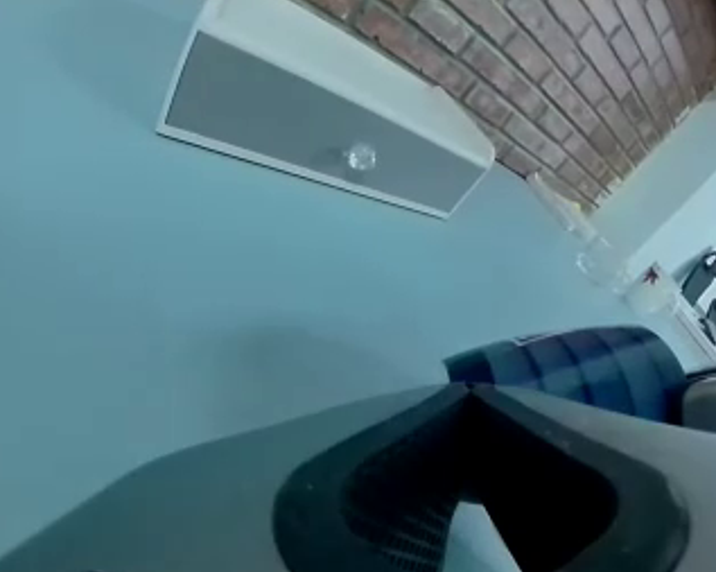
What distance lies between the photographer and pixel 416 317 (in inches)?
8.26

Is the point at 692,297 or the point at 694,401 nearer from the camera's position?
the point at 694,401

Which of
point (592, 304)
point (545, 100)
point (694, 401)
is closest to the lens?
point (694, 401)

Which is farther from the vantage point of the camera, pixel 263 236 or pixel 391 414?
pixel 263 236

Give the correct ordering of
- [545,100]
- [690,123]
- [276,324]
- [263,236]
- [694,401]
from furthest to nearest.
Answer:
[690,123] → [545,100] → [263,236] → [276,324] → [694,401]

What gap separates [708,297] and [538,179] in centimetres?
289.2

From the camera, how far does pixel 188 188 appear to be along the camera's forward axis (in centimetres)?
17.7

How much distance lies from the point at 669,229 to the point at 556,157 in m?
0.46

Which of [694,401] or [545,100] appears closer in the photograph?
[694,401]

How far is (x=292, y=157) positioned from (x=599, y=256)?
0.56 meters

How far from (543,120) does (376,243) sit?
1.979 feet

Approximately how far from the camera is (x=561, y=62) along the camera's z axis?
0.48 metres

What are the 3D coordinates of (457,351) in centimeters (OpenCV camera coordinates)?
(6.0, 4.2, 20.8)

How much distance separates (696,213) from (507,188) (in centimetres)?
75.5

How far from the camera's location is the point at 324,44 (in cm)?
21.4

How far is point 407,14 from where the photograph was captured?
1.341 feet

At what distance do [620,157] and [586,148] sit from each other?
0.536 feet

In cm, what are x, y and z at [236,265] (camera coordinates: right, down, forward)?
(-5.8, -0.9, 16.7)

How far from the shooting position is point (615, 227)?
81.1 cm

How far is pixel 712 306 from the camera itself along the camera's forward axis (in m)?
1.82

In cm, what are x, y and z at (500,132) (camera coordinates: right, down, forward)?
(28.1, -31.3, 60.3)

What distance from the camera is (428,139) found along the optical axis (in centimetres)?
23.1

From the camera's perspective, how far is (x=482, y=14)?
411 millimetres
